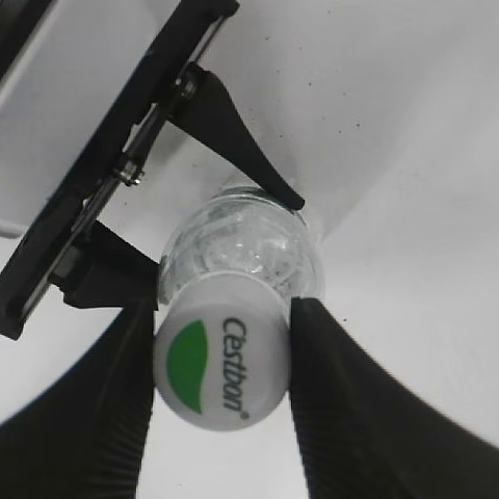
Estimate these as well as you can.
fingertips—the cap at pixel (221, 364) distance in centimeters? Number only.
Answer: 1.2
